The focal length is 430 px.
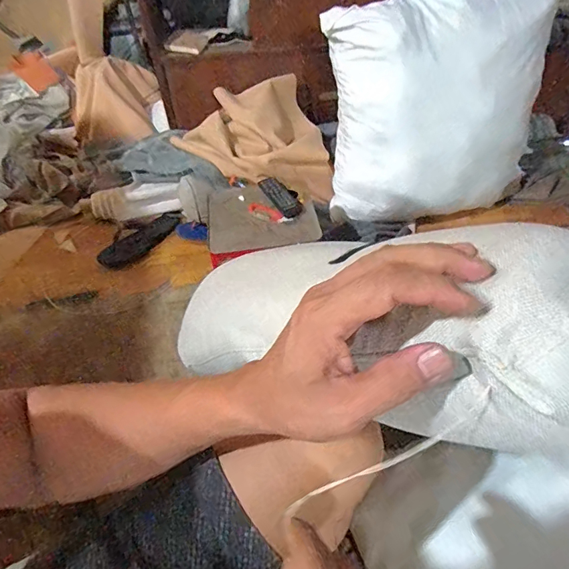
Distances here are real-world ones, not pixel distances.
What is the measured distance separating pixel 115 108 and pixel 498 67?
45.92 inches

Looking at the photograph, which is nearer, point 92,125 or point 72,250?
point 72,250

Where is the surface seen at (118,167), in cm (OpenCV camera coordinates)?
(-51.2, -35.9, 133.7)

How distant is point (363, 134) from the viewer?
110.7cm

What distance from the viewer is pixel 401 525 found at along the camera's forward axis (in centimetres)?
58.8

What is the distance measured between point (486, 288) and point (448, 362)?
0.155 ft

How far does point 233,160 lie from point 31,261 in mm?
659

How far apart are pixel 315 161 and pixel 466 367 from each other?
105.6 cm

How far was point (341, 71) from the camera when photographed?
1048 millimetres

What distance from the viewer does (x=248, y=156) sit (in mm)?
1216

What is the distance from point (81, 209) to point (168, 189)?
275mm

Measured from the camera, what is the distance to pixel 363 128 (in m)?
1.09

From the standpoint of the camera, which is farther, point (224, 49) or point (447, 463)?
point (224, 49)

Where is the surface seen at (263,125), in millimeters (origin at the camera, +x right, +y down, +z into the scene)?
(-59, -444, 1214)

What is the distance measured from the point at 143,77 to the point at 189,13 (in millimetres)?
307

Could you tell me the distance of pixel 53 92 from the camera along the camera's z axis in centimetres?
147.3

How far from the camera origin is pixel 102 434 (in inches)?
13.38

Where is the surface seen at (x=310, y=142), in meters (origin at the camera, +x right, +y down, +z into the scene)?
(0.073, -0.395, 1.207)

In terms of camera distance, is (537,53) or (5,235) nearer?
(537,53)

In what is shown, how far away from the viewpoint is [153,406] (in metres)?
0.32

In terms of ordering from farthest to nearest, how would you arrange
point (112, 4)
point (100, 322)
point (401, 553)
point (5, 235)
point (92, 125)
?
point (112, 4)
point (92, 125)
point (5, 235)
point (100, 322)
point (401, 553)

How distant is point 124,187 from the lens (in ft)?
4.33

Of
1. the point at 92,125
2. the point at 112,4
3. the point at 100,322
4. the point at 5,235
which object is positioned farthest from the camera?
the point at 112,4
